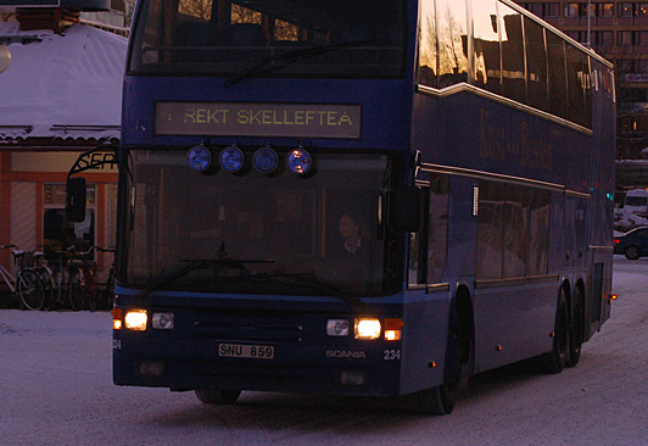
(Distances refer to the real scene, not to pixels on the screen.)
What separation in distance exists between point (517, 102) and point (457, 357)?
321 centimetres

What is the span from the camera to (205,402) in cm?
1496

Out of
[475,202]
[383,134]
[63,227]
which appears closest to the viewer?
[383,134]

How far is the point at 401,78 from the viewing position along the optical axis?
1241 cm

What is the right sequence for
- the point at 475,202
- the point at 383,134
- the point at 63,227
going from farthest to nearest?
the point at 63,227, the point at 475,202, the point at 383,134

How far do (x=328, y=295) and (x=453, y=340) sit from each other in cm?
223

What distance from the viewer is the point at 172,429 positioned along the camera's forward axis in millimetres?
12710

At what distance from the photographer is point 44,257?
2934cm

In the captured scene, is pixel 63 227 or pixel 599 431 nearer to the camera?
pixel 599 431

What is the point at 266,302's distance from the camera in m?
12.4

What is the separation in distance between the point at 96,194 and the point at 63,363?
10.9m

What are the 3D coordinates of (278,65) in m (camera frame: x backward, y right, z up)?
(-12.47, -0.37, 1.27)

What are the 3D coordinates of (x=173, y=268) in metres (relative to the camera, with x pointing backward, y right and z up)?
(-12.55, -1.22, -0.37)

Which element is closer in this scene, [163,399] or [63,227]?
[163,399]

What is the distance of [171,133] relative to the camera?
497 inches

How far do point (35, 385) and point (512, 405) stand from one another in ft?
16.2

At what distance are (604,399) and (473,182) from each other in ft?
9.58

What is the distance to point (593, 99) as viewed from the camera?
21.2 metres

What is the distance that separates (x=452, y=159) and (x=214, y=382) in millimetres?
3035

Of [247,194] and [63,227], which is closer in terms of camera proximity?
[247,194]

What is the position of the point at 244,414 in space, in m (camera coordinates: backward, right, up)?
(-14.02, -0.72, -1.73)

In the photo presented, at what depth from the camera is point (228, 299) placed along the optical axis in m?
12.4

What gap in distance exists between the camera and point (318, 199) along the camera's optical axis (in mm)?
12439
